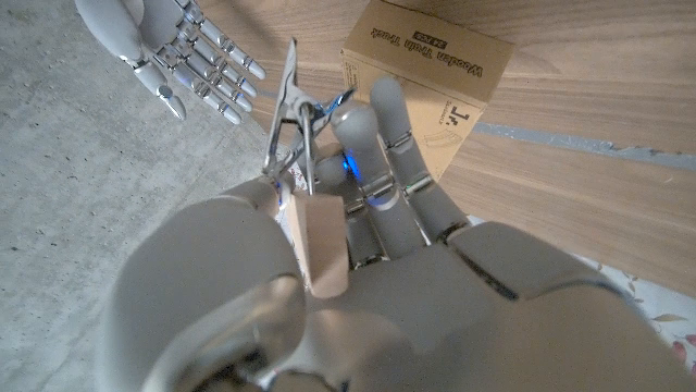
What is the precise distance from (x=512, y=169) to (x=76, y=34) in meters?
0.88

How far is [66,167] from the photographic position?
566 millimetres

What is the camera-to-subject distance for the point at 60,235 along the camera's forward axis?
23.37 inches

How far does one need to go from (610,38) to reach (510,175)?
201 millimetres

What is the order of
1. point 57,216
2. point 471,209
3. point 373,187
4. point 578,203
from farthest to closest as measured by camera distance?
point 57,216
point 471,209
point 578,203
point 373,187

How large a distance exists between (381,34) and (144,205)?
789 mm

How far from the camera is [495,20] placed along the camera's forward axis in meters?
0.20

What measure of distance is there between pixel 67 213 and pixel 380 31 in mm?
813

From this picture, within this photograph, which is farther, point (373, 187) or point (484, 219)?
point (484, 219)

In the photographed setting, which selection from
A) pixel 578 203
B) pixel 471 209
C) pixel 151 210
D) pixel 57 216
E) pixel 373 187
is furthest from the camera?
pixel 151 210

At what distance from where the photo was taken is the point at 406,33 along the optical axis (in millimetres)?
225

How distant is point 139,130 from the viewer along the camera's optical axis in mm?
643

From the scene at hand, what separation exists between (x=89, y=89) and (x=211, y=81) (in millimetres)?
467

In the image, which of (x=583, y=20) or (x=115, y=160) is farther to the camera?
(x=115, y=160)

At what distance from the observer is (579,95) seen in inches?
8.52

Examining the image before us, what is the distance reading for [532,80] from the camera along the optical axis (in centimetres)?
22.8

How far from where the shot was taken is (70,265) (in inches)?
24.57

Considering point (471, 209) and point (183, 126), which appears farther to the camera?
point (183, 126)

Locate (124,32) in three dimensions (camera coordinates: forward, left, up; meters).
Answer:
(0.246, 0.222, 0.158)

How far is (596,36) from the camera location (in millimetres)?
178

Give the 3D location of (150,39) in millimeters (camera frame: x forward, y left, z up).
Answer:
(283, 225, 174)

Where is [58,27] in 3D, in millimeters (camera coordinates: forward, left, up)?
(499, 586, 329)

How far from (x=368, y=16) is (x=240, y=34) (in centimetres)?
32.7
